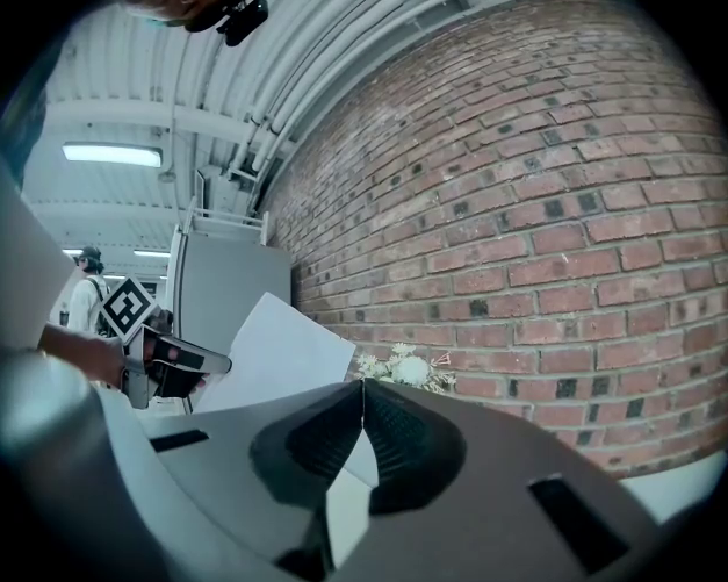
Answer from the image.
lens-to-spot at pixel <295, 217> distance - 1.032 metres.
the spot at pixel <249, 266>/the spot at pixel <427, 222> farther from lens - The spot at pixel <249, 266>.
more remote of the spot at pixel <434, 366> and the spot at pixel <367, 423> - The spot at pixel <434, 366>.
distance between the spot at pixel <518, 216> and the spot at pixel <427, 222> - 0.216 metres.
nearer to lens (the spot at pixel <518, 216> / the spot at pixel <287, 222>) - The spot at pixel <518, 216>.
3D distance between the spot at pixel <249, 266> and the spot at pixel <287, 222> - 0.572 metres.
